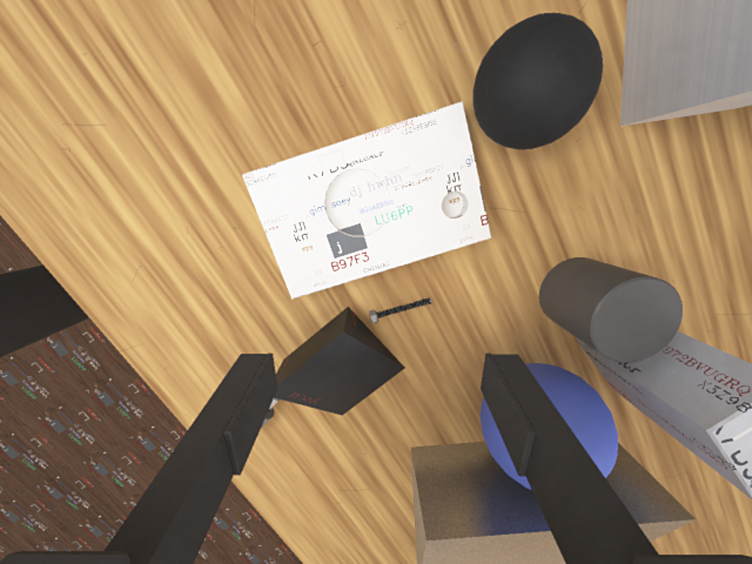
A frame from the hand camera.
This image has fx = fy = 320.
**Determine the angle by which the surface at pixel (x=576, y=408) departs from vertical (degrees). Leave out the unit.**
39

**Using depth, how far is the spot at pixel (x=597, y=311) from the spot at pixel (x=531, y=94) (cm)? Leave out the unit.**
8

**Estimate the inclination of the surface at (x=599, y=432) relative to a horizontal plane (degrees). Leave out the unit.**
37

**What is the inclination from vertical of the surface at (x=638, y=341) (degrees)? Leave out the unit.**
90

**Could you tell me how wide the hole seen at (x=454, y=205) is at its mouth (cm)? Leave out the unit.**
1

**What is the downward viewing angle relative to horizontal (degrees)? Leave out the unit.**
74

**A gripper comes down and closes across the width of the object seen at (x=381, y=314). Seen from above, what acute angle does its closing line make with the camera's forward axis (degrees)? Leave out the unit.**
16

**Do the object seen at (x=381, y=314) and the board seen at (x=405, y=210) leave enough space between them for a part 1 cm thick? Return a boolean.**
true

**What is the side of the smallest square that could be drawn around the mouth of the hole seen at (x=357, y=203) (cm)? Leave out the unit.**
3

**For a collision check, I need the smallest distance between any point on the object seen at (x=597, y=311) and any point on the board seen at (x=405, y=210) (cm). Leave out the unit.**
4

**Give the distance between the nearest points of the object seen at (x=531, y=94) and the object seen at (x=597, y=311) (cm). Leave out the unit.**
6

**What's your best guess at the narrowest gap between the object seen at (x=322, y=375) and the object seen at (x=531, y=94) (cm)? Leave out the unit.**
10

